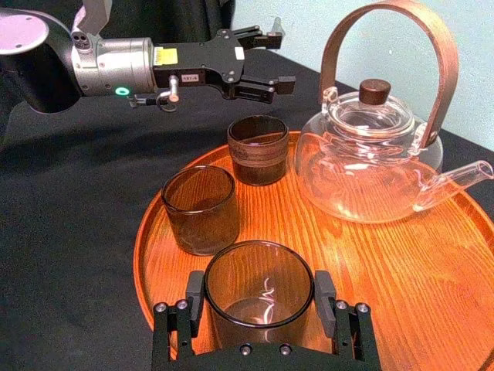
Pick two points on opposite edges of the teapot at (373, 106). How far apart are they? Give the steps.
Real size ~ 18.5 cm
Endpoints: (346, 17), (406, 215)
Size in the image = sqrt((406 - 346)**2 + (215 - 17)**2) = 207 px
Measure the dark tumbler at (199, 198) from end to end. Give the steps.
Real size ~ 8.6 cm
Endpoints: (195, 166), (206, 254)
Size in the image = sqrt((206 - 195)**2 + (254 - 166)**2) = 89 px
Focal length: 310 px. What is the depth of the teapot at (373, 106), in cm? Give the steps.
Distance = focal length * real size / size in the image = 310 * 18.5 / 207 = 27.7 cm
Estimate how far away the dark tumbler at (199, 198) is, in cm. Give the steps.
Distance = focal length * real size / size in the image = 310 * 8.6 / 89 = 30.0 cm
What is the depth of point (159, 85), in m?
0.332
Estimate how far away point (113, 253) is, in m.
0.302
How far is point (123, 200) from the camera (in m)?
0.366
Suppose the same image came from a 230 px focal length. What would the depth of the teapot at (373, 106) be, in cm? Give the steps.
Distance = focal length * real size / size in the image = 230 * 18.5 / 207 = 20.6 cm
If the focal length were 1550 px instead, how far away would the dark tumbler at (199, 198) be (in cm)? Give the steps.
Distance = focal length * real size / size in the image = 1550 * 8.6 / 89 = 149.8 cm
